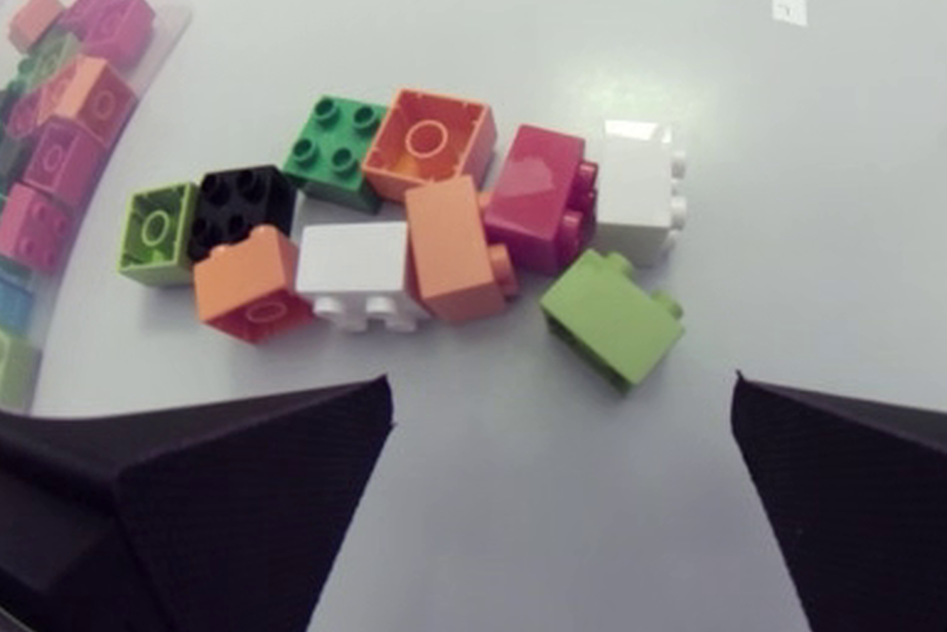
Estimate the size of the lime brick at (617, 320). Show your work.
Actual size ≈ 3.2 cm
Opposite edges: (563, 271), (662, 360)
Size in pixels = √((662 - 563)² + (360 - 271)²) = 133 px
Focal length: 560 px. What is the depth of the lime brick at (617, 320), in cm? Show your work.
Depth = focal length · actual size / size in pixels = 560 · 3.2 / 133 = 13.5 cm
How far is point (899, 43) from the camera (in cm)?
20.0
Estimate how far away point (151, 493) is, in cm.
4.0
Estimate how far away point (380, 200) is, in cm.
17.8
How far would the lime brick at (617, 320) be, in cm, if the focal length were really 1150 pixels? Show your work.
Depth = focal length · actual size / size in pixels = 1150 · 3.2 / 133 = 27.7 cm
